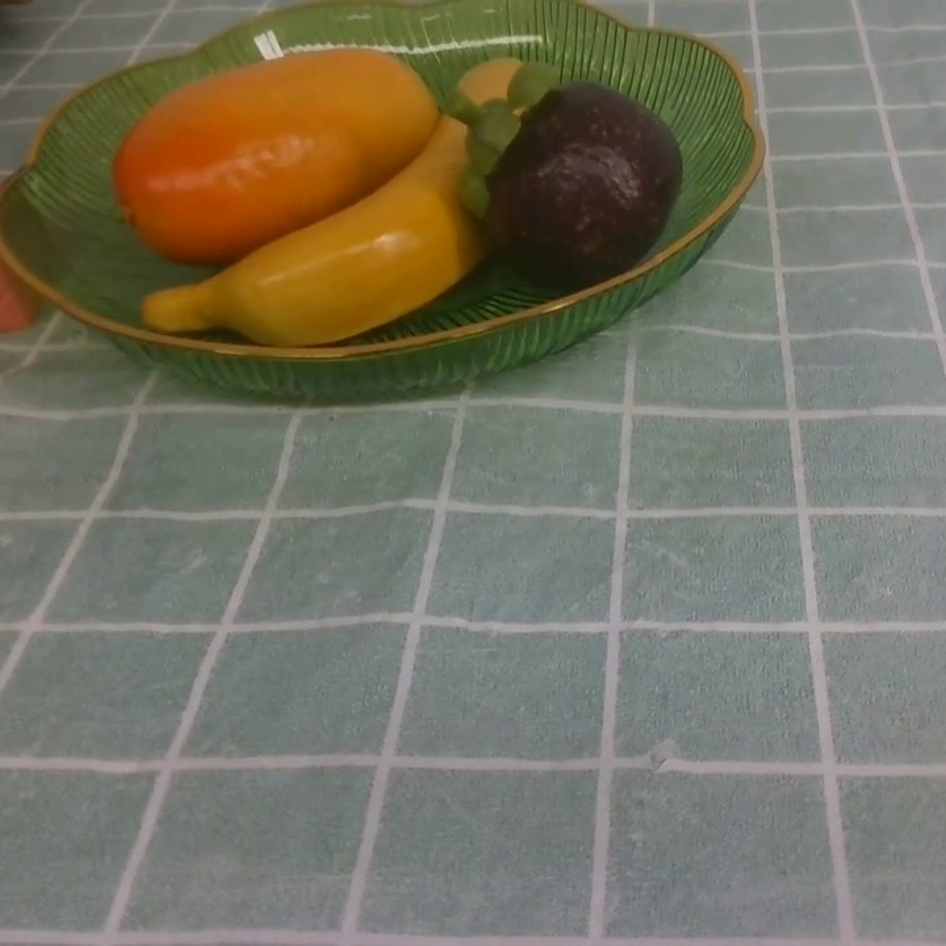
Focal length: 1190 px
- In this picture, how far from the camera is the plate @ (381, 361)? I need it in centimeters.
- 32.1 cm
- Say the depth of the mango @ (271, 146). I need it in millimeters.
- 366 mm
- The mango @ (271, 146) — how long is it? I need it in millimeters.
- 107 mm
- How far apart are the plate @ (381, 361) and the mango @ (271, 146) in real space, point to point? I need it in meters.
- 0.094 m
